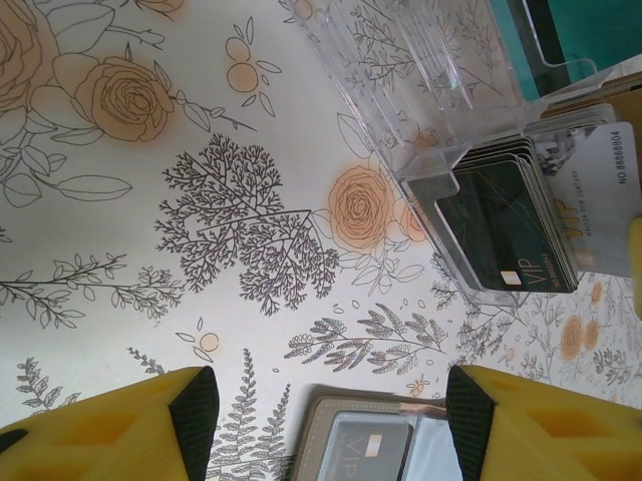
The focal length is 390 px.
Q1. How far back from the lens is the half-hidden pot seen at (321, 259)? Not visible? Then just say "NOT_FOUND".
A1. NOT_FOUND

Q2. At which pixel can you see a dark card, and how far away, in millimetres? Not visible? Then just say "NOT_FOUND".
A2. (372, 448), 194 mm

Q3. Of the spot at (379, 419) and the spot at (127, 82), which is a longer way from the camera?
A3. the spot at (379, 419)

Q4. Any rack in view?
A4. yep

